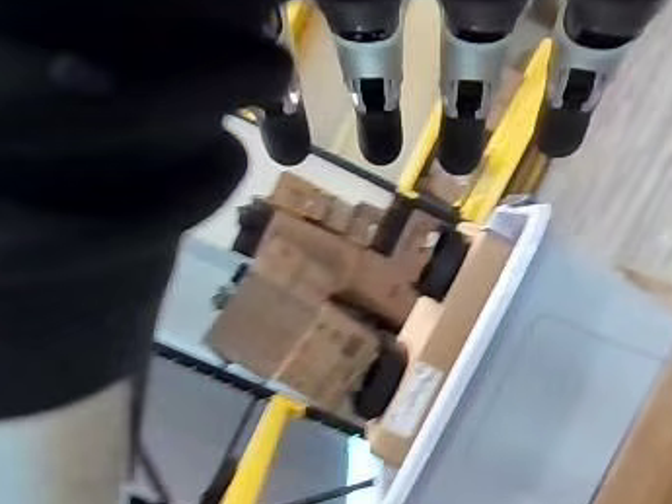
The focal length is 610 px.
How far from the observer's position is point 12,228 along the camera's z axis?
0.221 ft

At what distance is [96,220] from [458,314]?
0.871 metres

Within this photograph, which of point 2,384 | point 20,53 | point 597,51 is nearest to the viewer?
point 20,53

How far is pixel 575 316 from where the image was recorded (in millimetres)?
868

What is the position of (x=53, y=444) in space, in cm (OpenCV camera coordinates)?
(-4.0, 2.7, 9.2)

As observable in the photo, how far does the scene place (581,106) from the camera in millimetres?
175

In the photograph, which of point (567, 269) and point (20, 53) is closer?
point (20, 53)

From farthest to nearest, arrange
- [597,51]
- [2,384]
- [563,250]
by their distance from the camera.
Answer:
1. [563,250]
2. [597,51]
3. [2,384]

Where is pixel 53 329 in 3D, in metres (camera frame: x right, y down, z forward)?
(-0.034, 0.009, 0.078)

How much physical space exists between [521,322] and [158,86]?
85.6 cm

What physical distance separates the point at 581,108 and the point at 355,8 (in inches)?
2.99

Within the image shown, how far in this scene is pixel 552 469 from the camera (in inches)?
35.98

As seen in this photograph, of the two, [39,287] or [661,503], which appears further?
[661,503]

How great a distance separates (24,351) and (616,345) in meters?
0.925

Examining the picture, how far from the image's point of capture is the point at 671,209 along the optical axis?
54.69 inches

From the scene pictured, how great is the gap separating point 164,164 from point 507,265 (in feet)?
2.730

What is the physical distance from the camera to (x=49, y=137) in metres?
0.064

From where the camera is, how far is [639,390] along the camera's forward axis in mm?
890

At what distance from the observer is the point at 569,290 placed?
2.823 ft

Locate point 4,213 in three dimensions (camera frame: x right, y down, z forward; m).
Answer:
(-0.034, -0.004, 0.066)

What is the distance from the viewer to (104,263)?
75mm

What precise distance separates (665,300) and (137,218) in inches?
39.20

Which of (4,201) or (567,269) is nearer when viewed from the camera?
(4,201)
